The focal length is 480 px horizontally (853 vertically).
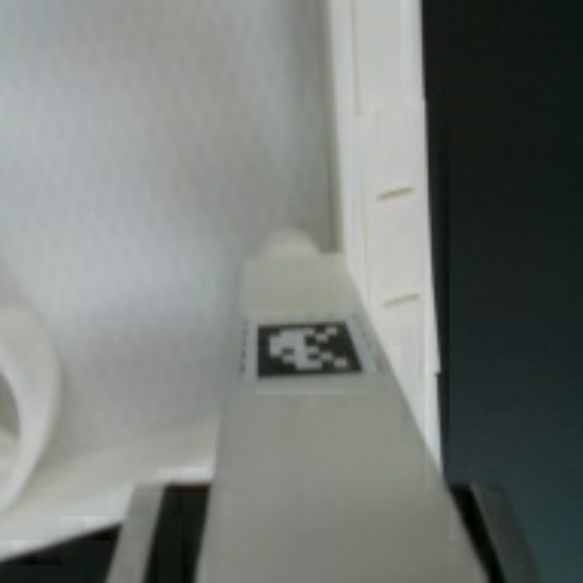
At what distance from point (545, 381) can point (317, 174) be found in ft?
0.337

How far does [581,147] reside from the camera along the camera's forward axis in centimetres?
18.3

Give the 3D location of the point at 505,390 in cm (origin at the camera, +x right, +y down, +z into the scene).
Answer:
(8.5, 2.2, 19.3)

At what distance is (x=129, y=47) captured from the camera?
0.167 m

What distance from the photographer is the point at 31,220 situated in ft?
0.563

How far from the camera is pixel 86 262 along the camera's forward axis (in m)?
0.175

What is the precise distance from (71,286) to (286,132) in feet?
0.280

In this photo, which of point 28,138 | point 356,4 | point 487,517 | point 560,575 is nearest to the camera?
point 487,517

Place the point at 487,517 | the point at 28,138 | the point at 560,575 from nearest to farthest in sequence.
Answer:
the point at 487,517, the point at 28,138, the point at 560,575

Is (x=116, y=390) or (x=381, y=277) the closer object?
(x=381, y=277)

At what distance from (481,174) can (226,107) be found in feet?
0.317

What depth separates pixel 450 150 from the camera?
180 millimetres

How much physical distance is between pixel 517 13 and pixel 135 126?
0.462ft

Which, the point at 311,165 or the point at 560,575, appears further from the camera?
the point at 560,575

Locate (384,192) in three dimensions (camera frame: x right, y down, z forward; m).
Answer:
(0.030, -0.018, 0.153)

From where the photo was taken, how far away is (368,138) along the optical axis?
0.494 feet

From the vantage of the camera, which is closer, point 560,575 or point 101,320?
point 101,320

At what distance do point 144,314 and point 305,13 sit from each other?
0.280 feet

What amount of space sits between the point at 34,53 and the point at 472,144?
15.9 centimetres

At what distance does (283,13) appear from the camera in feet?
0.554

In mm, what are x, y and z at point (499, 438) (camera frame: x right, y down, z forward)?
(83, 33, 195)

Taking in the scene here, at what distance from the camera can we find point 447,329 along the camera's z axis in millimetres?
188

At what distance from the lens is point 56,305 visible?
17.6cm
